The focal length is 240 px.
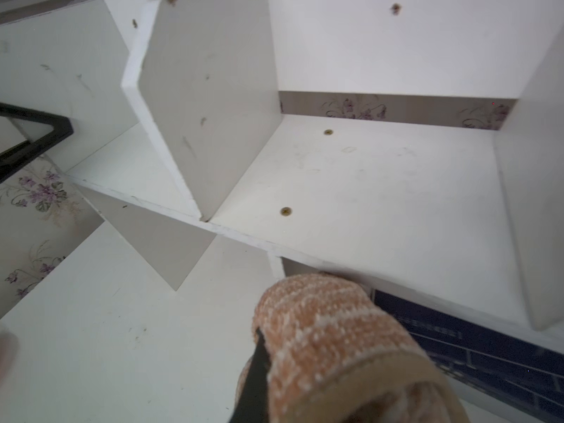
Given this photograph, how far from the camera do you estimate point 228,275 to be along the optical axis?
424mm

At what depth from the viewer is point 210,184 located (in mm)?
162

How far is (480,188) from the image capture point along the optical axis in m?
0.155

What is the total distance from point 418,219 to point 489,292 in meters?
0.047

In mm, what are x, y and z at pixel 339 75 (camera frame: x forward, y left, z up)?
(194, -46, 103)

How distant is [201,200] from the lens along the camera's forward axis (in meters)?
0.157

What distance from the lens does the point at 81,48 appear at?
0.748ft

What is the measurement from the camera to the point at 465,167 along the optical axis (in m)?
0.169

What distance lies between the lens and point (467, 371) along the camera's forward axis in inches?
7.28

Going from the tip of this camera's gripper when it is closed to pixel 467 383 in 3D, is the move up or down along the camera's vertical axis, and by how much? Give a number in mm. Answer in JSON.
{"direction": "down", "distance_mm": 74}

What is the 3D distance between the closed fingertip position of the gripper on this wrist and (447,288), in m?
0.089

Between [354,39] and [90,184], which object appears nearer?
[354,39]

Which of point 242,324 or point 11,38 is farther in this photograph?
point 242,324

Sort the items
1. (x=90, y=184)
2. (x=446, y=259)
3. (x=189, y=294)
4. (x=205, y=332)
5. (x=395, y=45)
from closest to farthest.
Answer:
(x=446, y=259) < (x=395, y=45) < (x=90, y=184) < (x=205, y=332) < (x=189, y=294)

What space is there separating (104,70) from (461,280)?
1.167ft

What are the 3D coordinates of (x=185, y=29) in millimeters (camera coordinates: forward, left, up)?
(120, 50, 88)

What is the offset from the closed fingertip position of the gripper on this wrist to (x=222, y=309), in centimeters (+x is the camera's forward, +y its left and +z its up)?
(28.9, 9.5, -9.9)

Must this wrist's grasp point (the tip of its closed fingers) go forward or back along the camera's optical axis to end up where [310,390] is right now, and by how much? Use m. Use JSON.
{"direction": "back", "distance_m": 0.041}

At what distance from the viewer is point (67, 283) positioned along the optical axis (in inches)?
17.93

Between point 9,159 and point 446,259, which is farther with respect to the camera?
point 9,159

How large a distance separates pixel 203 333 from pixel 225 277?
0.299 feet

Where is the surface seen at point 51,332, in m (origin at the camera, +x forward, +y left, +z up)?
(0.393, 0.400, -0.195)

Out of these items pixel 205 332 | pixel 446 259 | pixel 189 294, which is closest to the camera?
pixel 446 259

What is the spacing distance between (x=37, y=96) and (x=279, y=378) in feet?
0.992

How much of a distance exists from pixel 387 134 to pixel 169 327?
397 mm

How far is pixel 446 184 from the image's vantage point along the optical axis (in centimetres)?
16.2

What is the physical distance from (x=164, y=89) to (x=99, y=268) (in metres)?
0.502
